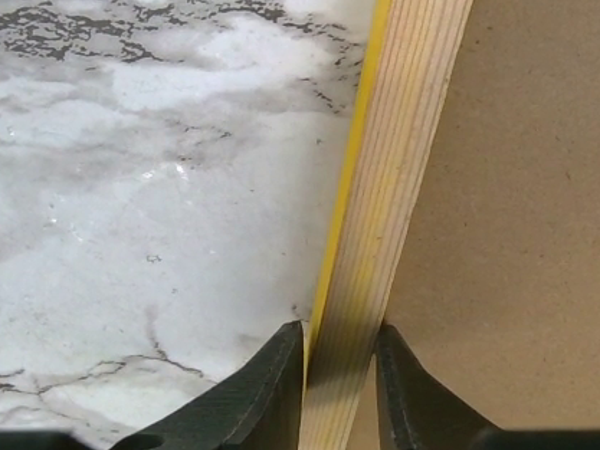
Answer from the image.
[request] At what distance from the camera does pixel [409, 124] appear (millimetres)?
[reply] 113 mm
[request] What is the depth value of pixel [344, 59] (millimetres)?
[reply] 126 mm
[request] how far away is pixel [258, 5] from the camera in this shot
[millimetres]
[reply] 122 mm
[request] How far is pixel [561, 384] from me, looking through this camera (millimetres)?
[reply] 158 mm
